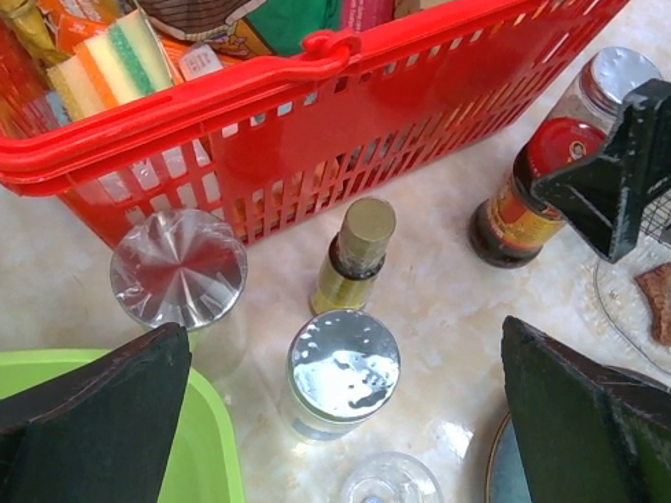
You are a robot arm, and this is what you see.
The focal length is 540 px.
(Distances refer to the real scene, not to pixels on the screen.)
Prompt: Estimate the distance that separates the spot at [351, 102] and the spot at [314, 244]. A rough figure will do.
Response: approx 17cm

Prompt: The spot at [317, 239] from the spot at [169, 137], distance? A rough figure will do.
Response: My estimate is 24cm.

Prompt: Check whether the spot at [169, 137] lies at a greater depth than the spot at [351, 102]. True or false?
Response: False

